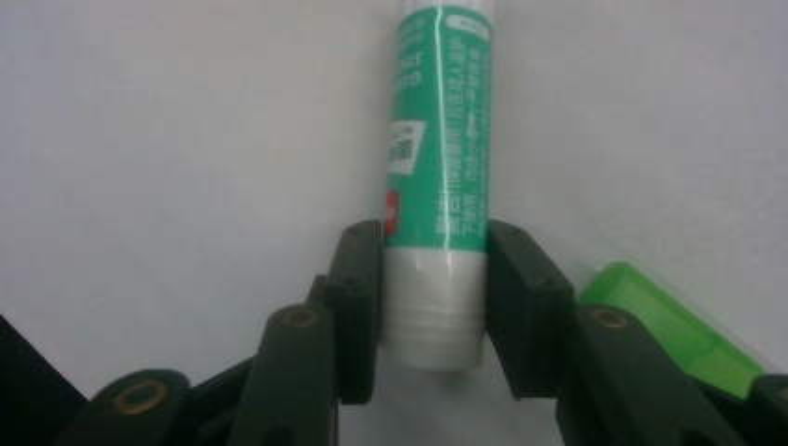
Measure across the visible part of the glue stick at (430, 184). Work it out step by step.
Physical size ≈ 1.9 cm
Edges: (389, 183), (487, 186)
Apparent size = √((487 − 389)² + (186 − 183)²) = 98 px
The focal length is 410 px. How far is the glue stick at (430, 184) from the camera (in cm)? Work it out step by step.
Depth = focal length × physical size / apparent size = 410 × 1.9 / 98 = 7.9 cm
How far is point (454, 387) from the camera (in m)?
0.109
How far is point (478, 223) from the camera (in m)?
0.078
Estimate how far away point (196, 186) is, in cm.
11.4
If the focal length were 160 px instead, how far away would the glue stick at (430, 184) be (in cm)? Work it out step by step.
Depth = focal length × physical size / apparent size = 160 × 1.9 / 98 = 3.1 cm
